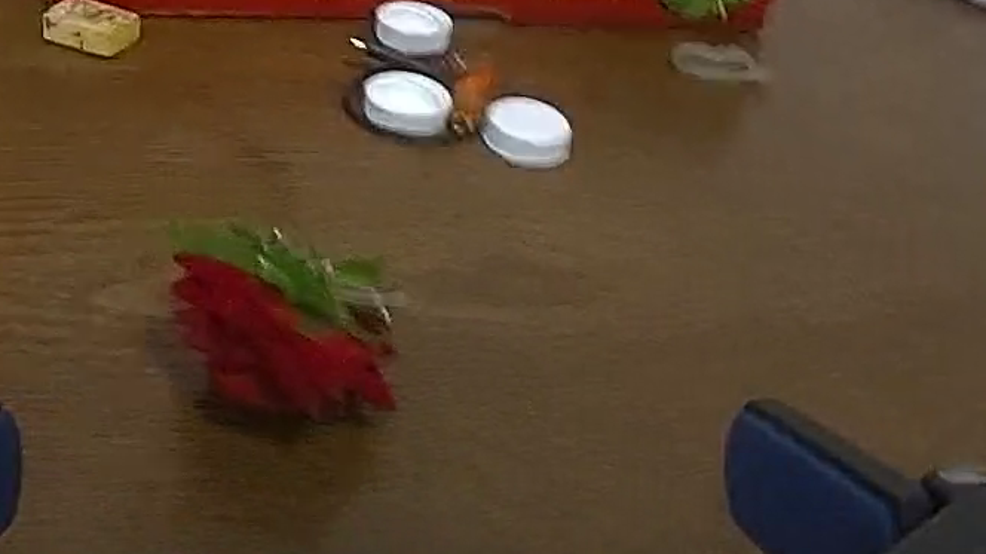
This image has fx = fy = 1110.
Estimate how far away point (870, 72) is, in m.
0.484
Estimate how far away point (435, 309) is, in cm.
30.3
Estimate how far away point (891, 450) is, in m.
0.269
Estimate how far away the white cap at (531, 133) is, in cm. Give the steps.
Actual size ≈ 3.1 cm
Edges: (482, 126), (572, 139)
Size in pixels = √((572 - 482)² + (139 - 126)²) = 91 px
Distance = focal length · actual size / size in pixels = 1110 · 3.1 / 91 = 37.8 cm
